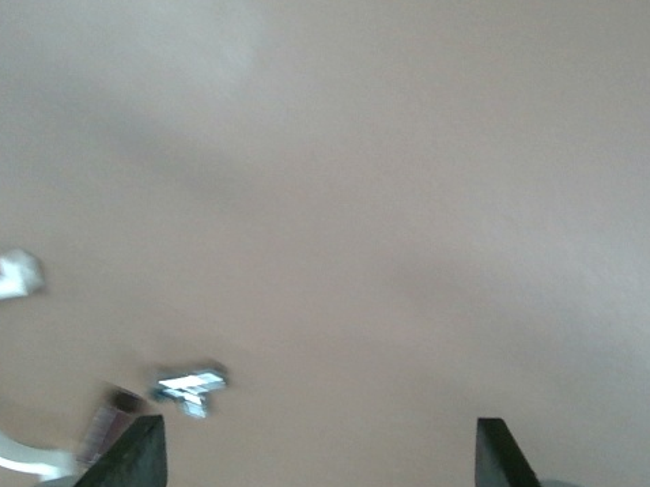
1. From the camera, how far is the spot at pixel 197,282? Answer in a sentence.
From the viewpoint of this photo, the spot at pixel 197,282 is 432 mm away.
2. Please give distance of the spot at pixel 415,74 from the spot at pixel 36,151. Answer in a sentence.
Taking depth into account, the spot at pixel 415,74 and the spot at pixel 36,151 are 303 mm apart.
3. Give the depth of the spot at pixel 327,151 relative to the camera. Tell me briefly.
The spot at pixel 327,151 sits 409 mm from the camera.
